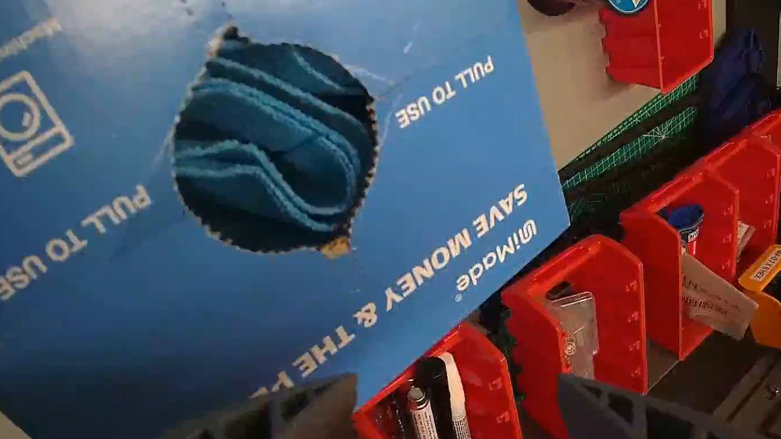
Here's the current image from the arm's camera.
Does the blue shop towel stretch wider than 4 inches? True or false?
Answer: false
